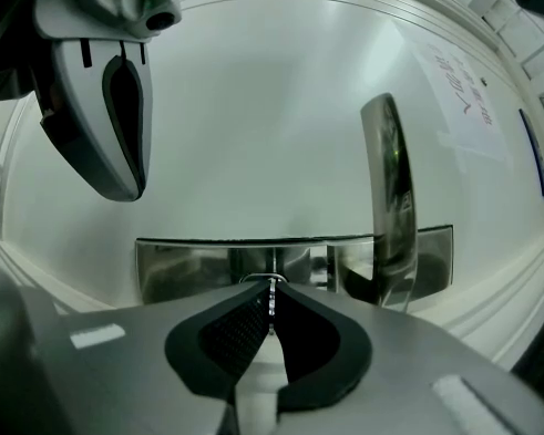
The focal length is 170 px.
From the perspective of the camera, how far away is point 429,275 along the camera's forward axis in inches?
5.03

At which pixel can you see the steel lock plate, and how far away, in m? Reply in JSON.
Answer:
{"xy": [195, 262], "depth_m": 0.135}

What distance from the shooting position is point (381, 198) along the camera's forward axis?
8.1 cm

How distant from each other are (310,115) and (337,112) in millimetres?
29

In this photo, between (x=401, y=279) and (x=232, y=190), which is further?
(x=232, y=190)

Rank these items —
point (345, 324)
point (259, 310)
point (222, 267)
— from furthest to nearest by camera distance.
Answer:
point (222, 267) → point (259, 310) → point (345, 324)

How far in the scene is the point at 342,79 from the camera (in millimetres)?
144

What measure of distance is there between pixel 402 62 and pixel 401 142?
23.4 centimetres

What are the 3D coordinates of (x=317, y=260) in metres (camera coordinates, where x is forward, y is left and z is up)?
(0.130, -0.036, -0.035)

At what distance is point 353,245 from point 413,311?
104 mm

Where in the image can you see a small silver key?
[272,298]

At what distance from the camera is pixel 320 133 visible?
14.4 centimetres

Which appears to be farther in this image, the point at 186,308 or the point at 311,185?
the point at 311,185

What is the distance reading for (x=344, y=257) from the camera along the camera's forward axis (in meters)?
0.125

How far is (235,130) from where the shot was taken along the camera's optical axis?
5.81 inches

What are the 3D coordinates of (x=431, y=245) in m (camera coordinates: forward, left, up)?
(0.129, -0.161, -0.033)

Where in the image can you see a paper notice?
(465,103)

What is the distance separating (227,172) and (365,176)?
5.10 inches

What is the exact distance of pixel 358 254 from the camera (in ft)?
0.406

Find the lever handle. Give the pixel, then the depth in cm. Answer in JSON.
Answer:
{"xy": [390, 198], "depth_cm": 7.5}

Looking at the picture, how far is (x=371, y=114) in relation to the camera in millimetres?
78
